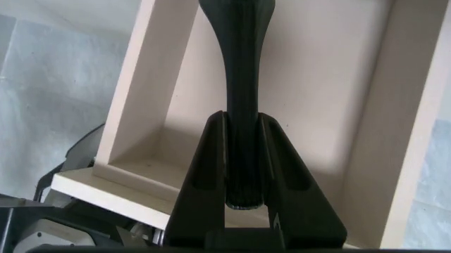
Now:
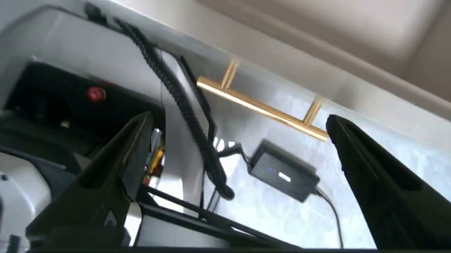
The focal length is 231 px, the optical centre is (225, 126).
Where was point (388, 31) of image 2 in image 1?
[320, 153]
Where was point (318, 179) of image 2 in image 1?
out of view
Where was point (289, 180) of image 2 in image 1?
out of view
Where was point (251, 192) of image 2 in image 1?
out of view
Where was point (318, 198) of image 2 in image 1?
out of view
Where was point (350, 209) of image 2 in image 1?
out of view
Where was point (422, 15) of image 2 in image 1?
[341, 140]
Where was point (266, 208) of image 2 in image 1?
out of view
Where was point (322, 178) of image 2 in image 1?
out of view
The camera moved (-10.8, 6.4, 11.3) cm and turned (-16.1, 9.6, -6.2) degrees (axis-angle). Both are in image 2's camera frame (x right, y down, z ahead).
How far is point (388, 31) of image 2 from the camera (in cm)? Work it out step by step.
Match in image 1: (320, 153)
Lens distortion: small
With the camera's turn undone = (320, 153) rotated by (16.1, -9.6, 6.2) degrees = (277, 96)
Shift in x = 277 − 388 = -111 px
Pixels from centre = 277 − 225 = 52 px
Depth = (focal length × move right − pixels from centre × move ahead) / shift = (231 × (-10.8) − 52 × 11.3) / (-111) = (-2494.8 − 587.6) / (-111) = -3082.4 / (-111) = 27.8 cm
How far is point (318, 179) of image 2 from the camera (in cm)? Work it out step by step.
Match in image 1: out of view, so can't triangulate
Depth ≈ 72.8 cm
